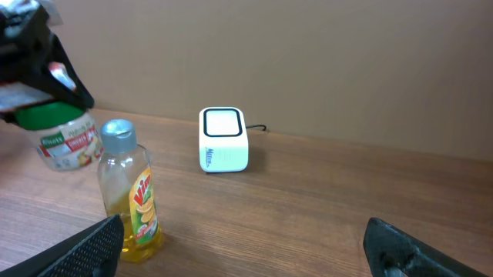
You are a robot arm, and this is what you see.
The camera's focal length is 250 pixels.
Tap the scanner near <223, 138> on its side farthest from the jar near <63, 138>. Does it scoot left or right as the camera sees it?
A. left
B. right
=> A. left
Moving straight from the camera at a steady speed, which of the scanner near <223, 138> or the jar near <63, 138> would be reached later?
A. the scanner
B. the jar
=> A. the scanner
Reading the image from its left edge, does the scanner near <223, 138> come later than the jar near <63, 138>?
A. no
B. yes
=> B. yes
